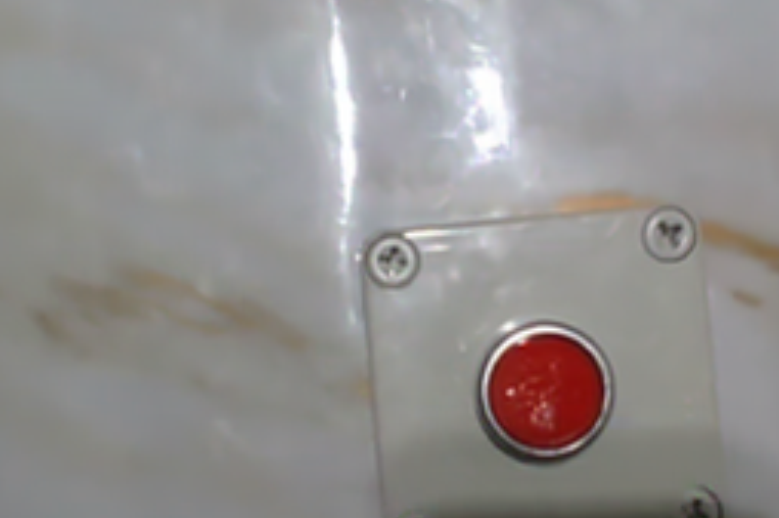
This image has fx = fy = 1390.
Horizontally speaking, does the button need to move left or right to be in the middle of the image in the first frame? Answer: Left
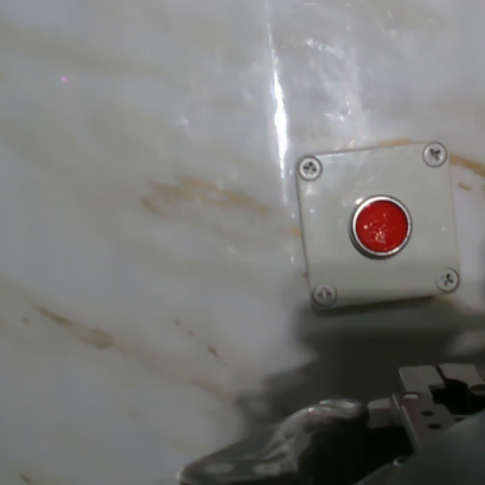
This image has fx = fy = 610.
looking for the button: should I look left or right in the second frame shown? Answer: Right
